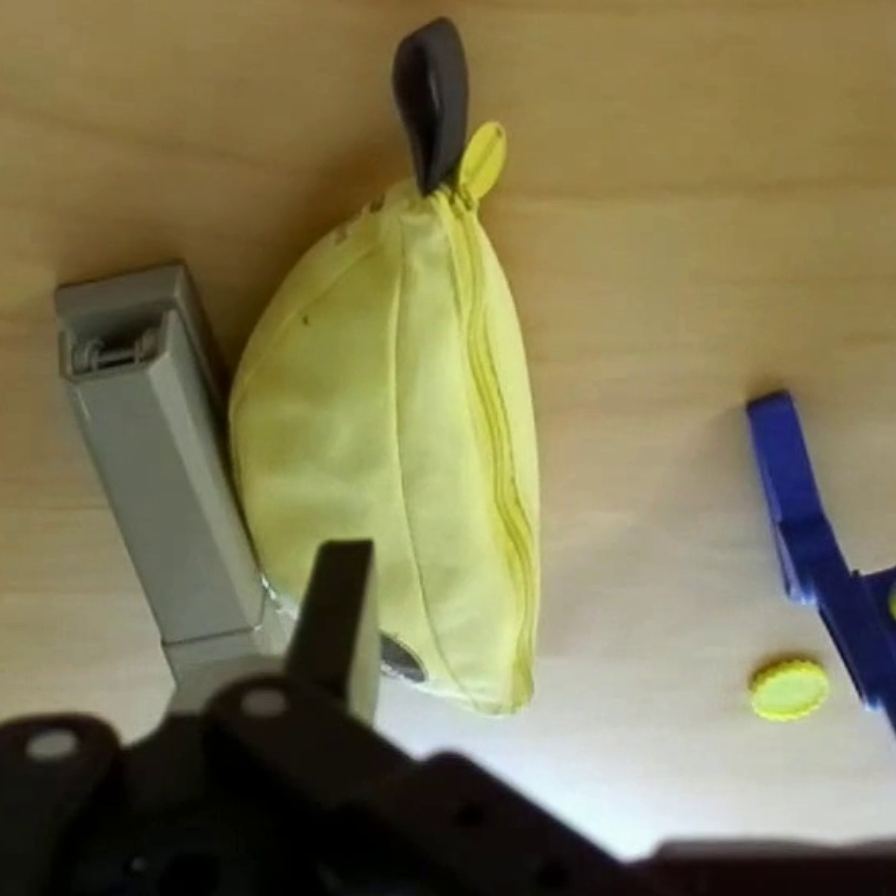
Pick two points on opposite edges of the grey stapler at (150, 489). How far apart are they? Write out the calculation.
Real size: about 3.3 cm
Opposite edges: (109, 502), (226, 468)
Apparent size = sqrt((226 - 109)^2 + (502 - 468)^2) = 122 px
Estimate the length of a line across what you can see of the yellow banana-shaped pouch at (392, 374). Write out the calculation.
Real size: about 8.4 cm
Opposite edges: (232, 391), (525, 361)
Apparent size = sqrt((525 - 232)^2 + (391 - 361)^2) = 295 px
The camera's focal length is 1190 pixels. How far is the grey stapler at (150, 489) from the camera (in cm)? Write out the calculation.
Depth = focal length * real size / apparent size = 1190 * 3.3 / 122 = 32.2 cm
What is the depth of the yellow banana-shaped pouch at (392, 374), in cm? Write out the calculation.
Depth = focal length * real size / apparent size = 1190 * 8.4 / 295 = 33.9 cm
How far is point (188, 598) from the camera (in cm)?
34.7
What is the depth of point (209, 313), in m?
0.35
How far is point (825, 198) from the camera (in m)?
0.34
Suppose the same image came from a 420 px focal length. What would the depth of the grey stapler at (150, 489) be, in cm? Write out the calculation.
Depth = focal length * real size / apparent size = 420 * 3.3 / 122 = 11.4 cm
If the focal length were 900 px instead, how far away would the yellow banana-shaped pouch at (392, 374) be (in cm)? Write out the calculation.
Depth = focal length * real size / apparent size = 900 * 8.4 / 295 = 25.6 cm
